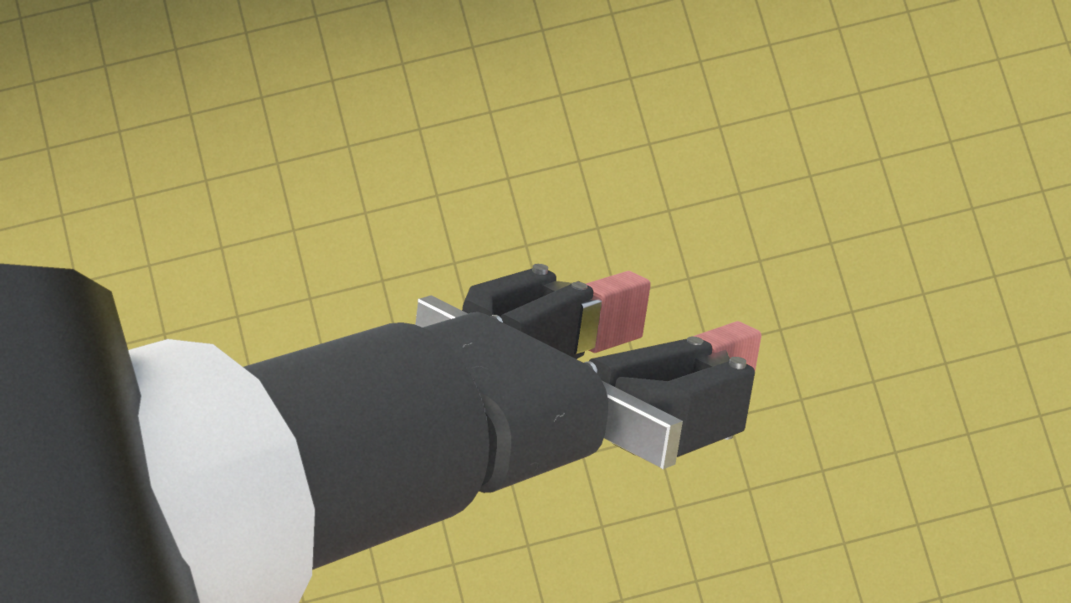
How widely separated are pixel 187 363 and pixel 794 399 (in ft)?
1.248

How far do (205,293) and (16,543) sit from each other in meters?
0.423

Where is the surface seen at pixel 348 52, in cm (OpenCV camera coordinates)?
(-7.0, -9.4, 94.5)

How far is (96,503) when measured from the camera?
0.511 m

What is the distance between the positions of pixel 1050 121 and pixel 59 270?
0.502 m

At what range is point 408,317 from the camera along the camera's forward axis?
0.914m

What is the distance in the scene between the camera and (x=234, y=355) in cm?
91.0

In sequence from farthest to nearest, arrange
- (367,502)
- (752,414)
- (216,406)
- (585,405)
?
(752,414) > (585,405) > (367,502) > (216,406)

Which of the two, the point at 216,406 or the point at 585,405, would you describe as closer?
the point at 216,406

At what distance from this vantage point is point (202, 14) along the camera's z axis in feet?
3.116

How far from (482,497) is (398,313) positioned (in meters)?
0.075

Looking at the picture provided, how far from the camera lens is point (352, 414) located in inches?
23.21

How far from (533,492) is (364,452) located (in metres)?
0.310

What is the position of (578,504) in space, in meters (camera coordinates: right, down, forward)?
(0.015, 0.072, 0.893)

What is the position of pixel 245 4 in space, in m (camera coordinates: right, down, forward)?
(-0.110, -0.112, 0.951)

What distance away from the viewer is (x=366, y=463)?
23.17 inches

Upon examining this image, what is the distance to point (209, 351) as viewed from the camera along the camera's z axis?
0.572 metres

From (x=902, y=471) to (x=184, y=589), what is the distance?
0.420 meters

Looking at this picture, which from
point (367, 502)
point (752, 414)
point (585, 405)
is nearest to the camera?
point (367, 502)

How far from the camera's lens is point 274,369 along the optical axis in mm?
593

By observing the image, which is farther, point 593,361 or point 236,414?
point 593,361

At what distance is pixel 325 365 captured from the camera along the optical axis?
59.9 centimetres

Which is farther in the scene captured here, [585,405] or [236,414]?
[585,405]
